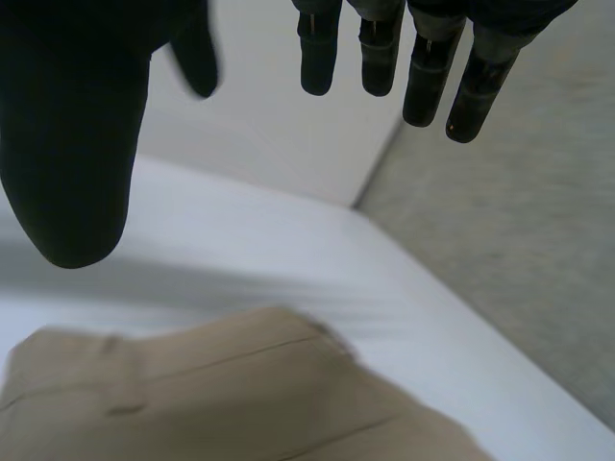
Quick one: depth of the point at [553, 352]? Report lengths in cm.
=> 56.8 cm
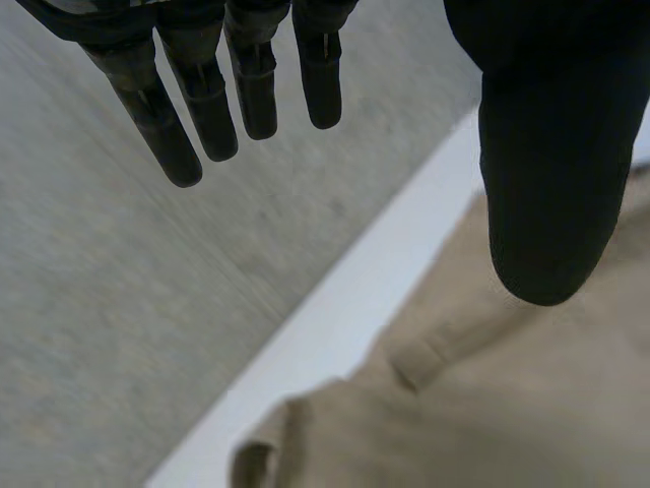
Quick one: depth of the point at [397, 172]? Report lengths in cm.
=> 78.1 cm
